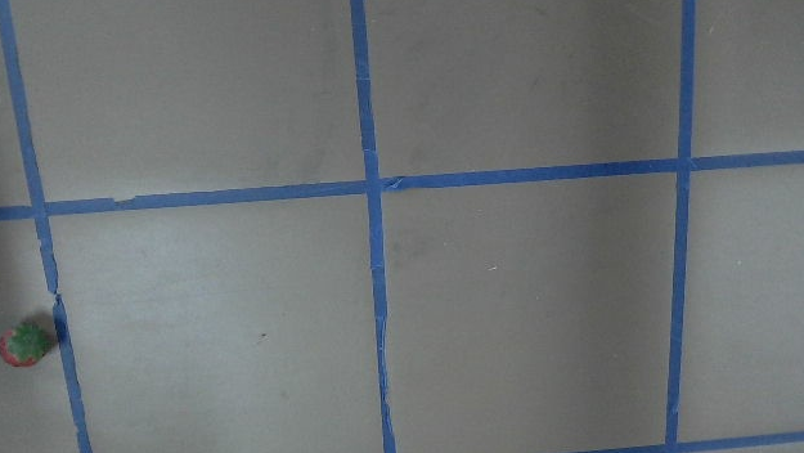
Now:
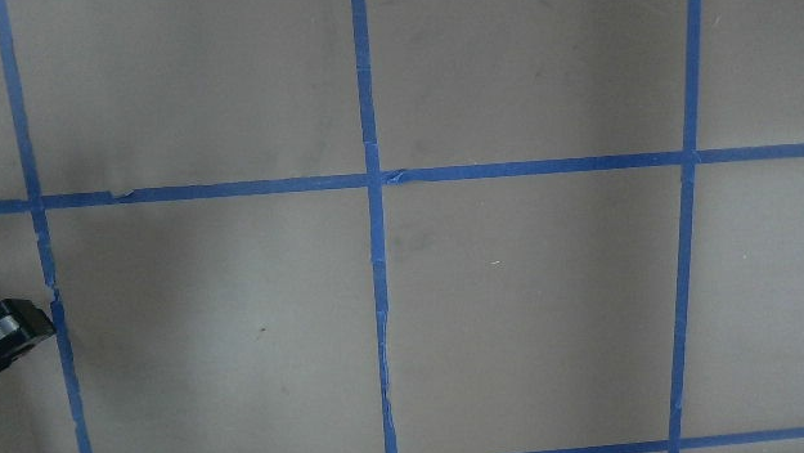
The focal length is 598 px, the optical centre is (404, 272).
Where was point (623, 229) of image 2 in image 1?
[619, 235]
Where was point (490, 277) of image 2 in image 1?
[488, 282]
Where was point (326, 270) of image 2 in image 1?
[325, 276]
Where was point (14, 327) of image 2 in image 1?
moved
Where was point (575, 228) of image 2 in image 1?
[572, 234]
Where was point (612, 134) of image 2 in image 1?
[609, 141]
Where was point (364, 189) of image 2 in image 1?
[363, 196]
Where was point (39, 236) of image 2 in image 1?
[42, 242]
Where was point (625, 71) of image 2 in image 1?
[621, 79]
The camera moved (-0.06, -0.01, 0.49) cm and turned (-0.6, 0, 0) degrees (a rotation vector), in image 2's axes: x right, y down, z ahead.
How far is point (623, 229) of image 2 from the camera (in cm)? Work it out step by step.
In image 1: (619, 235)
Lens distortion: small
With the camera's turn undone = (619, 235) rotated by (0.6, 0, 0) degrees = (619, 229)
Parallax in x = 619 − 623 = -4 px, too small to triangulate
Depth by eye ≈ 45.6 cm
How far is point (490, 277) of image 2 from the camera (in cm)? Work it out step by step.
In image 1: (488, 282)
Lens distortion: small
With the camera's turn undone = (488, 282) rotated by (0.6, 0, 0) degrees = (488, 276)
Parallax in x = 488 − 490 = -2 px, too small to triangulate
Depth by eye ≈ 45.9 cm
